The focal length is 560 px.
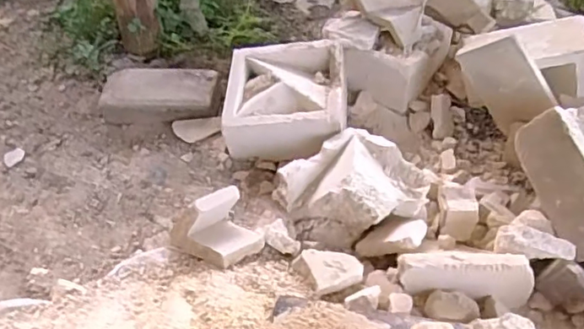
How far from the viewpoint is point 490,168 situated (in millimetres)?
981

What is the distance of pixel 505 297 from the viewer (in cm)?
75.8

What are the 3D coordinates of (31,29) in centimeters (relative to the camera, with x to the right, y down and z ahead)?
(-63.2, -32.9, 136.5)

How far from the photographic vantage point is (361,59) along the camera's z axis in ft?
3.373

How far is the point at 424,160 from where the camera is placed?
1.002 m

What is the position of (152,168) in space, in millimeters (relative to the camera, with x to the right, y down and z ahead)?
(-247, 7, 993)

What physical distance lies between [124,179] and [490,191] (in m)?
0.610

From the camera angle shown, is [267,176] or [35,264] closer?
[35,264]

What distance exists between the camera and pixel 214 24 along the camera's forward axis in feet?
3.970

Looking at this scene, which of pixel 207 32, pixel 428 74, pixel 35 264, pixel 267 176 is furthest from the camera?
pixel 207 32

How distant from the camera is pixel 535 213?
31.45 inches

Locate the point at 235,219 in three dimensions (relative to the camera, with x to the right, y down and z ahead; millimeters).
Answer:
(-89, 88, 894)

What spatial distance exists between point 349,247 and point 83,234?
0.424m

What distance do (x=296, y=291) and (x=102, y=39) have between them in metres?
0.781

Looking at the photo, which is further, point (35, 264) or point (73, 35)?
point (73, 35)

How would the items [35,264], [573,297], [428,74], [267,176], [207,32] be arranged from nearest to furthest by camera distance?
[573,297], [35,264], [267,176], [428,74], [207,32]

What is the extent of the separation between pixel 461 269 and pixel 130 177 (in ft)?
1.866

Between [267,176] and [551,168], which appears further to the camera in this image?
[267,176]

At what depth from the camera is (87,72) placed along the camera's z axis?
118.9 centimetres

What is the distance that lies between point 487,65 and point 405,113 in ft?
0.642

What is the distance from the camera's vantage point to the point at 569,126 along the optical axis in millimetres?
743

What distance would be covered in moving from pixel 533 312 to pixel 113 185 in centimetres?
69.2

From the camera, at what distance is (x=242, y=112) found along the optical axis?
0.949m
